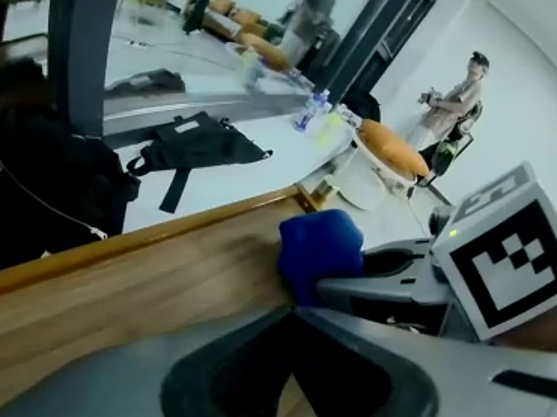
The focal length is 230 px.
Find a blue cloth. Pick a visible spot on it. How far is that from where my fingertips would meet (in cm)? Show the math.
Where the fingertips would meet: pixel (302, 303), depth ≈ 11.0 cm
Blue cloth: pixel (319, 243), depth ≈ 19.7 cm
Forward = object depth − fingertip depth = 19.7 − 11.0 = 8.7 cm
Right of the fingertips ≈ 2.1 cm
Down from the fingertips ≈ -1.5 cm
Straight-line distance = √(forward² + right² + down²) = √(8.7² + 2.1² + (-1.5)²) = 9.1 cm
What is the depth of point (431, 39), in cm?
184.1
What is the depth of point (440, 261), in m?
0.103
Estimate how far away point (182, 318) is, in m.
0.148
